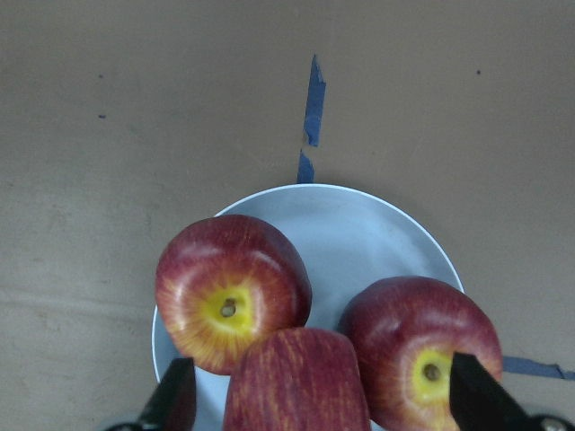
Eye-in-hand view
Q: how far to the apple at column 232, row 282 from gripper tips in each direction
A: The apple at column 232, row 282 is 3.7 cm left, 2.6 cm up and 2.7 cm forward.
